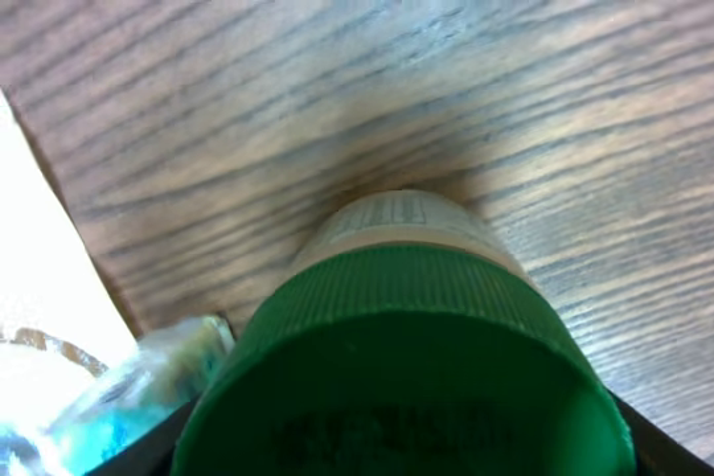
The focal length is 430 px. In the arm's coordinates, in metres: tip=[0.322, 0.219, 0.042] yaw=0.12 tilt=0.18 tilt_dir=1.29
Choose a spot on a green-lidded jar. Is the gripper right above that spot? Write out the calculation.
Green-lidded jar: pixel (357, 352)
Spot straight below the gripper: (409, 303)
Error right in the image ≈ -0.010 m
Error up in the image ≈ 0.029 m (measured in the arm's xy plane; from this camera angle, the point appears below the landing spot)
Image right, in the arm's axes = (cos(yaw), sin(yaw)) = (cos(0.12), sin(0.12)) = (0.993, 0.120)
Image up, in the arm's axes = (-sin(yaw), cos(yaw)) = (-0.120, 0.993)
Move = error right × image right + error up × image up = -0.010 × (0.993, 0.120) + 0.029 × (-0.120, 0.993) = (-0.013, 0.028) m
Goal = tip + move = (0.322, 0.219) + (-0.013, 0.028) = (0.309, 0.247) m
Distance to move = √((-0.013)² + 0.028²) = 0.031 m
Lined up (within 0.02 m)? 0.031 ≥ 0.02, so no
